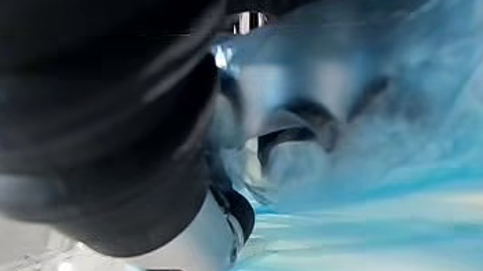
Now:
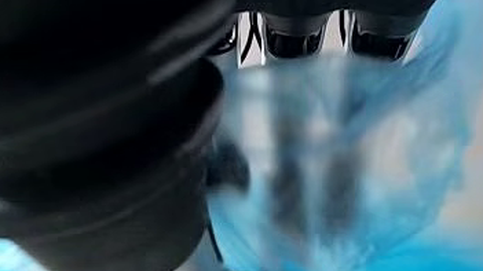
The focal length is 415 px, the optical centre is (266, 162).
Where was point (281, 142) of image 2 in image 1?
moved
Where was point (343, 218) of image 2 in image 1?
moved
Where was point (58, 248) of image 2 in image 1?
on the gripper
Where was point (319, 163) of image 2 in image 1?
moved
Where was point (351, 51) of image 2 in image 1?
moved
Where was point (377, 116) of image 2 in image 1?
moved
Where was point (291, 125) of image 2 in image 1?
moved
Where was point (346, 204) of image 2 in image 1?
moved
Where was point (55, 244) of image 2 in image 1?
on the gripper
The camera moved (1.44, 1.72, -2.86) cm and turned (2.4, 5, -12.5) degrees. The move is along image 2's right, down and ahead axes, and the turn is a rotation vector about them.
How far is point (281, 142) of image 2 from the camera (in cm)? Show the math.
Same point in image 1: it moved, so can't triangulate
Depth by eye: about 12.7 cm
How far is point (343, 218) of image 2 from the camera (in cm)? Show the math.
Same point in image 1: it moved, so can't triangulate
Depth by eye: about 13.7 cm
